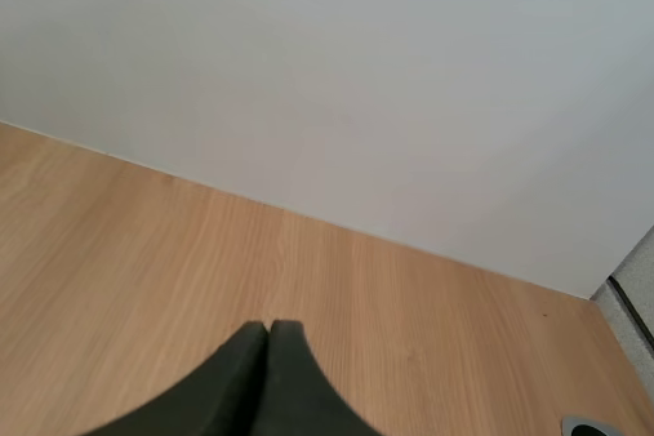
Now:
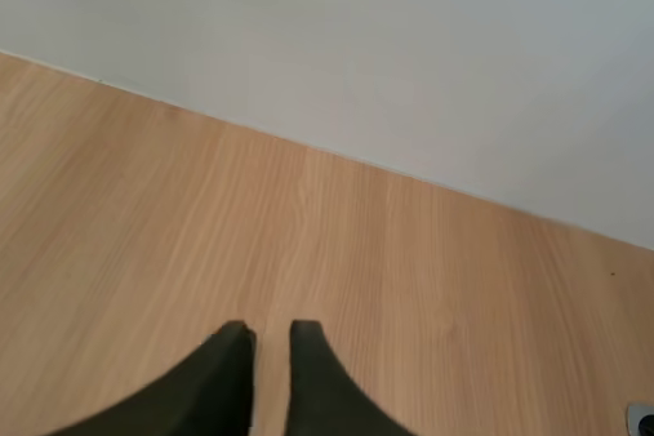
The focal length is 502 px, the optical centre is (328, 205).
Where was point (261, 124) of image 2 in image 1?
[244, 190]
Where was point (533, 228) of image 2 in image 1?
[476, 278]
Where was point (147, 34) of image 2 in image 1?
[153, 115]
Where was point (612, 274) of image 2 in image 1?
[544, 315]
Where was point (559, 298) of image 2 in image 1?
[500, 333]
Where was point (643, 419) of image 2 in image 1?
[575, 429]
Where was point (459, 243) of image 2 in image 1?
[415, 288]
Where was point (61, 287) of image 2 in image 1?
[81, 314]
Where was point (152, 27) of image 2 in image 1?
[158, 109]
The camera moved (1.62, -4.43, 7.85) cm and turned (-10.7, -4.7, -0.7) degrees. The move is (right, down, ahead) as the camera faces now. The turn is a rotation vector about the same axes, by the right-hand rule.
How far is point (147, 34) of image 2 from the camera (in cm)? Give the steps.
Same point in image 1: (153, 115)
Lens distortion: small
With the camera's turn undone = (153, 115) rotated by (10.7, 4.7, 0.7) degrees = (192, 15)
Shift in x = 192 - 147 = 45 px
Pixels from centre = 192 - 328 = -136 px
Depth = (focal length * move right - pixels from centre * move ahead) / shift = (502 * 1.62 - (-136) * 7.85) / 45 = (813.24 - (-1067.6)) / 45 = 1880.84 / 45 = 41.8 cm
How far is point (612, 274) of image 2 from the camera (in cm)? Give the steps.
Same point in image 1: (544, 315)
Lens distortion: small
With the camera's turn undone = (544, 315) rotated by (10.7, 4.7, 0.7) degrees = (588, 225)
Shift in y = 225 - 274 = -49 px
Pixels from centre = 225 - 205 = 20 px
Depth = (focal length * move down - pixels from centre * move ahead) / shift = (502 * (-4.43) - 20 * 7.85) / (-49) = (-2223.86 - 157) / (-49) = -2380.86 / (-49) = 48.6 cm
